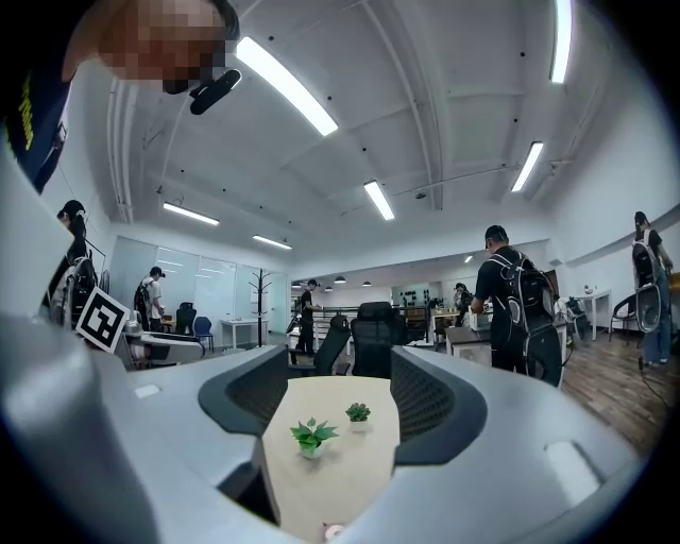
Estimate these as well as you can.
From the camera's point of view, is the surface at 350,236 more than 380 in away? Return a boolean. false
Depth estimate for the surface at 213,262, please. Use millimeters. About 3685 mm from the camera.
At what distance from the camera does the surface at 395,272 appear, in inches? The camera is 197.9 in from the surface at 395,272.
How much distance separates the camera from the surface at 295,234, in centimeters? Its depth is about 548.5 cm.
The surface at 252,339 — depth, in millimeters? 4003 mm.
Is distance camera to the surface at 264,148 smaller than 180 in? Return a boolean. true
